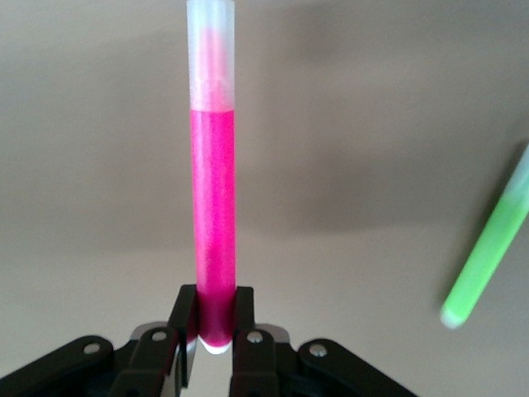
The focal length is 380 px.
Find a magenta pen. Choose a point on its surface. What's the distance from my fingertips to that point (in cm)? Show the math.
Where the fingertips would meet: pixel (219, 309), depth ≈ 16.4 cm
Magenta pen: pixel (210, 201), depth ≈ 13.1 cm
Ahead = object depth - fingertip depth = 13.1 - 16.4 = -3.3 cm
Right of the fingertips ≈ -0.1 cm
Down from the fingertips ≈ -5.0 cm
Distance = √(ahead² + right² + down²) = √((-3.3)² + (-0.1)² + (-5.0)²) = 6.0 cm
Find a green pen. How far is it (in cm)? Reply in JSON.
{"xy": [496, 232], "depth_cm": 21.7}
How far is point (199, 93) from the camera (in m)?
0.123
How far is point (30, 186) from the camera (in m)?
0.241
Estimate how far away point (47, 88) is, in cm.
21.0
